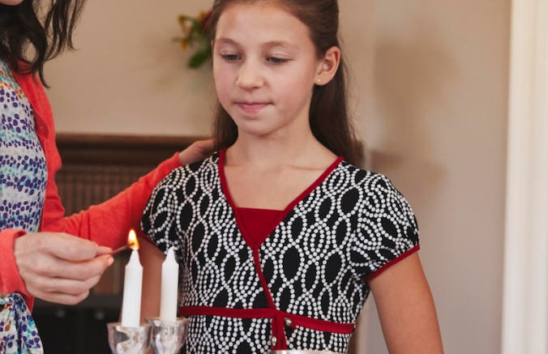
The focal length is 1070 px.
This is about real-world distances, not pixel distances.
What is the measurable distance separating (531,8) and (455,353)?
85 cm

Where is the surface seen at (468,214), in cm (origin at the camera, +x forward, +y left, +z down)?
(262, -48, 9)

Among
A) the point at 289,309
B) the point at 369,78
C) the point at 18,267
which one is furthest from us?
the point at 369,78

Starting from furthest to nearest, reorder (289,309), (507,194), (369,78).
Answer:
(369,78) → (507,194) → (289,309)

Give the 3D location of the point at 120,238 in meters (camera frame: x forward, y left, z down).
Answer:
(1.66, 0.24, 0.10)

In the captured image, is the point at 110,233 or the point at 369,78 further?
the point at 369,78

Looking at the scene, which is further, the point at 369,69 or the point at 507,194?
the point at 369,69

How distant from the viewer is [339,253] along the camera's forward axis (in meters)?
1.54

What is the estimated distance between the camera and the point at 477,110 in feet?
8.52

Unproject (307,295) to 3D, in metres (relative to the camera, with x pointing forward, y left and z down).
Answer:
(1.53, -0.05, 0.17)

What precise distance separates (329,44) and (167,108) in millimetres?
1563

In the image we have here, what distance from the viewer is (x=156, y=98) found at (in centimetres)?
314

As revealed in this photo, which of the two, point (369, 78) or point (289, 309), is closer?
point (289, 309)

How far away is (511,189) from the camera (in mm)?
2438

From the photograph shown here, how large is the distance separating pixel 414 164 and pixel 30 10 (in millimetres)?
1518

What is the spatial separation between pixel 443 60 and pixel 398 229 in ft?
4.05

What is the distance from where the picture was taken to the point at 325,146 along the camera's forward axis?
1.70m

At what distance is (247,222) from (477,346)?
3.83 feet

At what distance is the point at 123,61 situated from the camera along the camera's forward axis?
3.11 m

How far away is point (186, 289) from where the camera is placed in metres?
1.61

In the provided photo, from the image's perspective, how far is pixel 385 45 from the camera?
9.94 feet

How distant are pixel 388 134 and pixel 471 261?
0.52 m

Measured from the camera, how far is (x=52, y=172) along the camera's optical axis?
1.52 m
